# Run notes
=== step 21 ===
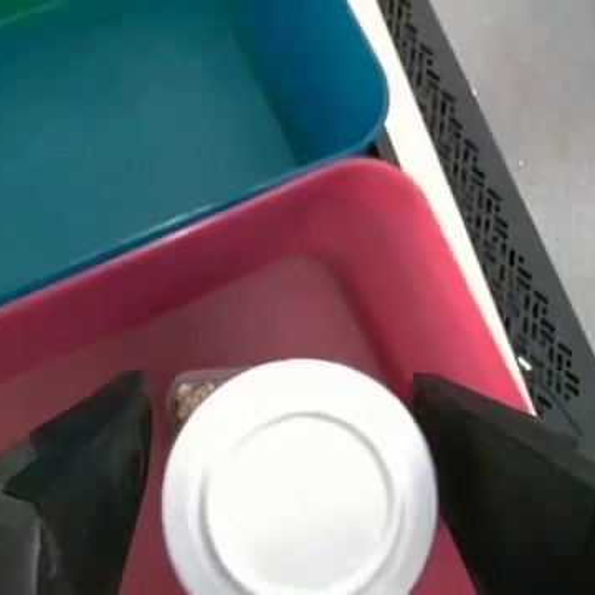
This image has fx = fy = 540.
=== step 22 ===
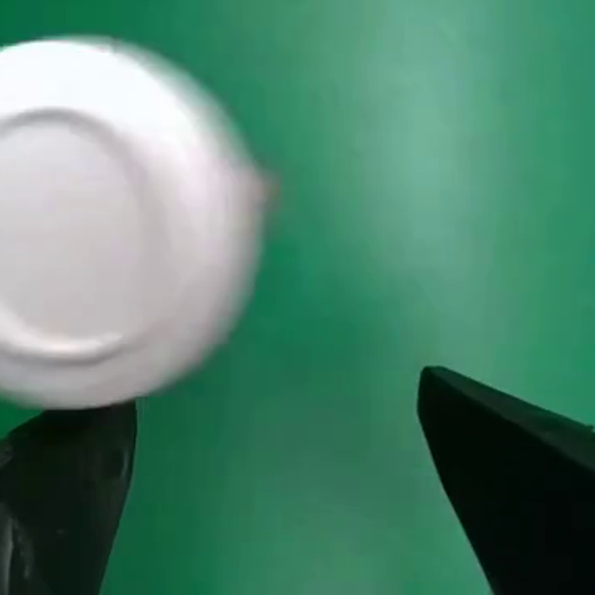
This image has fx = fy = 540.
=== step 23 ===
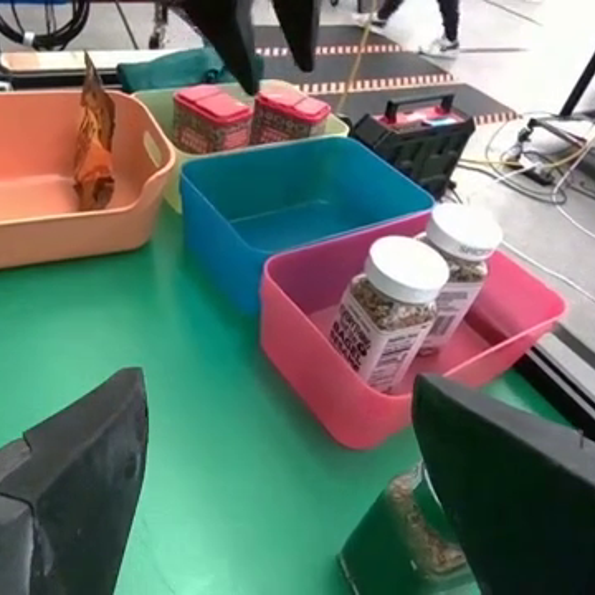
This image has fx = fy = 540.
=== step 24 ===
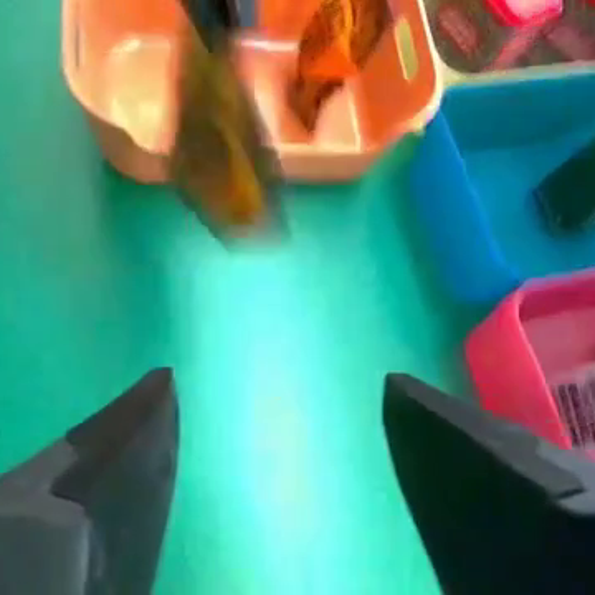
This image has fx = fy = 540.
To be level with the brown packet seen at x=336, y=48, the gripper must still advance 23.7 centimeters.
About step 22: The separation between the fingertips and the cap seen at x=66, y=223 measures 5.7 centimeters.
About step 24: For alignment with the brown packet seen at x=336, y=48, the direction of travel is right.
